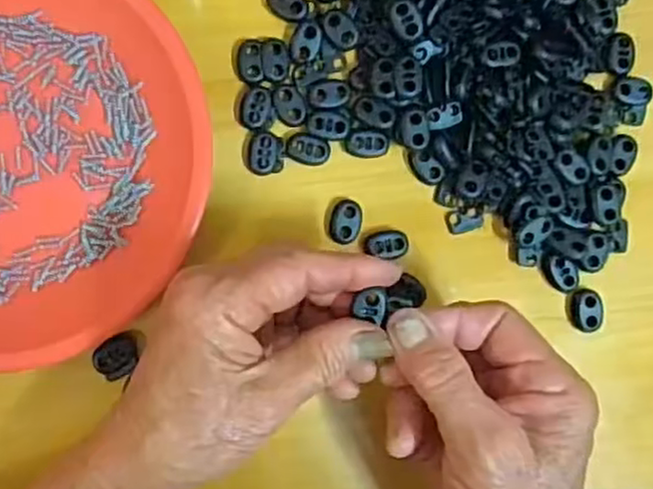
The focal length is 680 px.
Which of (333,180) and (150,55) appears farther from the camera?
(333,180)

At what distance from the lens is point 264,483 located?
0.344 metres

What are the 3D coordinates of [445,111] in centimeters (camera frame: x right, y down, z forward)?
(5.8, -6.6, 34.5)

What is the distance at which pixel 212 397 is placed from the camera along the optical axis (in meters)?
0.254

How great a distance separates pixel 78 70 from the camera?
1.026ft

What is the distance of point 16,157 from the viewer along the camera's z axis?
1.011ft

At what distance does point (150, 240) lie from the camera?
0.312m

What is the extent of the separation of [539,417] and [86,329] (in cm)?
19.5

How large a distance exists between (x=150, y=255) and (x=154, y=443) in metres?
0.092

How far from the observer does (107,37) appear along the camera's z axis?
31.1cm

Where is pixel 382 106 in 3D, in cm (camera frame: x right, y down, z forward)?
(2.7, -6.8, 33.8)

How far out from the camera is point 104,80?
31.5 cm

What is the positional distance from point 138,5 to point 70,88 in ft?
0.174

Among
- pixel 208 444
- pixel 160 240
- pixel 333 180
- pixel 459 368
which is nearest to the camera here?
pixel 208 444

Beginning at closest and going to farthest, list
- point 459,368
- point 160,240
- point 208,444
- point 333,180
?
point 208,444, point 459,368, point 160,240, point 333,180

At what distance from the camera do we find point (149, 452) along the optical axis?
0.253 meters

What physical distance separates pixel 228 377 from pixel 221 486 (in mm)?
110

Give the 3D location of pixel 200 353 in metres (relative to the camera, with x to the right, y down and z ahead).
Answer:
(-0.047, 0.041, 0.253)

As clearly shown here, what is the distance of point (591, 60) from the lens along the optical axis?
0.363 metres

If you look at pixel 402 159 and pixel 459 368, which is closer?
pixel 459 368

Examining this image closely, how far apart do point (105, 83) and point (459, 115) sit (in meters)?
0.174

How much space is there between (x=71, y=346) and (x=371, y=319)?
0.136 meters

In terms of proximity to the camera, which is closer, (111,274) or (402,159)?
(111,274)
